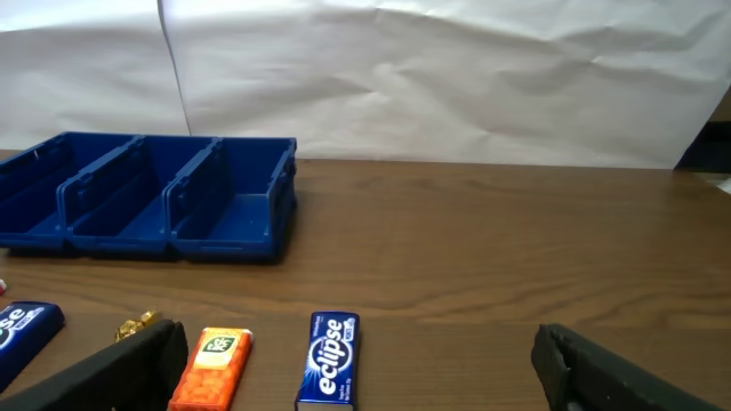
Q: Pushing it away from the image centre, which direction does the orange candy located at (211, 375) go: right or left?
Options: left | right
A: left
Q: A lid slides in horizontally and hides the blue pack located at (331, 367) only after hiding the orange candy located at (211, 375). From which side of the image does it enter: right or left?
Options: right | left
A: left
